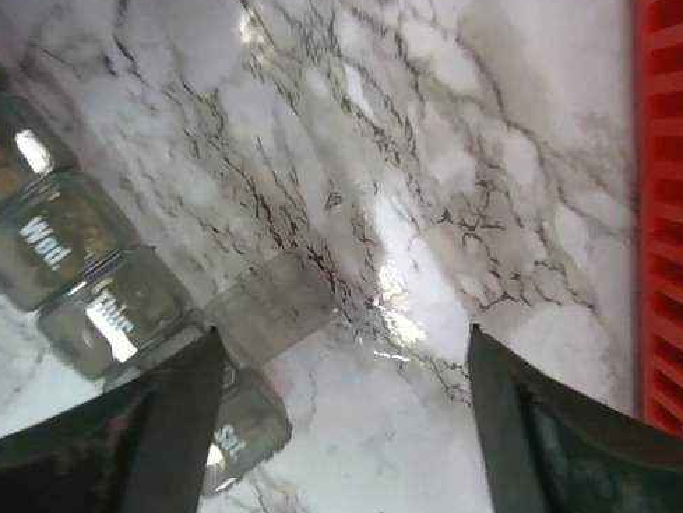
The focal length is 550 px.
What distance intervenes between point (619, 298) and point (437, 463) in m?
0.103

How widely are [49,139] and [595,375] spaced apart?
224mm

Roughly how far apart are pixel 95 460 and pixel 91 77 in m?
0.137

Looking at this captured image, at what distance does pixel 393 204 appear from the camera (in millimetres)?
201

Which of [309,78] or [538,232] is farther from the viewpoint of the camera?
[538,232]

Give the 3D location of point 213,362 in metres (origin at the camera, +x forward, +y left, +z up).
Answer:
(0.141, 0.033, -0.027)

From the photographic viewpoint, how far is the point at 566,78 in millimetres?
200

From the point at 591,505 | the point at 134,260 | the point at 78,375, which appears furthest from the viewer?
the point at 78,375

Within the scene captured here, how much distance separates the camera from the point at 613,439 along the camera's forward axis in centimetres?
7.4

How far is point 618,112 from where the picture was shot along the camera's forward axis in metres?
0.206

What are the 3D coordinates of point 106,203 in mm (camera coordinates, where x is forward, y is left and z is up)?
(178, 74, 17)

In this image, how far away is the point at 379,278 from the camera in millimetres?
206

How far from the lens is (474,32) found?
7.57 inches

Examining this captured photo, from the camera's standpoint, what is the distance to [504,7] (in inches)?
7.56

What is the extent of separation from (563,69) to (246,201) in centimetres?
12.5

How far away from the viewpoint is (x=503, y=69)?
0.196 metres

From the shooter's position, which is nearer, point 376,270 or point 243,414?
point 243,414

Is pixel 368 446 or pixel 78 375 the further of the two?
pixel 368 446

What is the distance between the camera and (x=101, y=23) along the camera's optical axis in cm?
17.5

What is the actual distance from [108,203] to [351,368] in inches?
4.11

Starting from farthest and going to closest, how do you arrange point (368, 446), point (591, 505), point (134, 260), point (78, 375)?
1. point (368, 446)
2. point (78, 375)
3. point (134, 260)
4. point (591, 505)

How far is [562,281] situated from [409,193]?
7.4cm

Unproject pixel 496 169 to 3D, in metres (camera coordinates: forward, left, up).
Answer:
(0.204, -0.058, 0.032)
